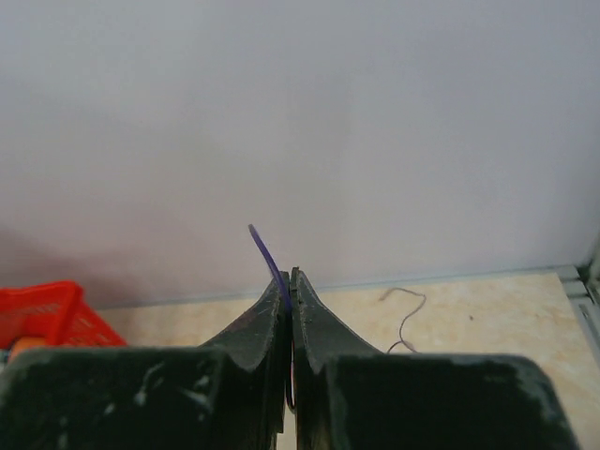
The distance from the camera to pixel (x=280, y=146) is 45.7 cm.
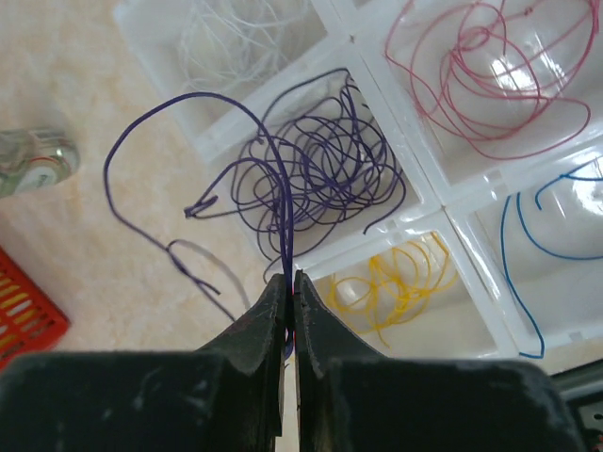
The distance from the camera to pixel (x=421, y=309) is 34.7 cm.
